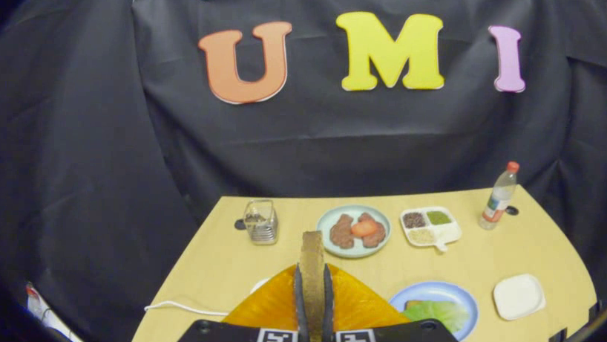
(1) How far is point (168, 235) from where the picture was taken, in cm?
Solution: 84.8 centimetres
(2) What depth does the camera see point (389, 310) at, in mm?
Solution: 84 millimetres
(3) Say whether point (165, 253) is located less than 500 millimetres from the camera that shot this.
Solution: nope
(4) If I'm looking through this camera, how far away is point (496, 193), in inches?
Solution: 18.5 inches
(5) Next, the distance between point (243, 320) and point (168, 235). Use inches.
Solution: 38.2 inches
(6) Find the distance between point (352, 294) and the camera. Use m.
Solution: 0.104 metres
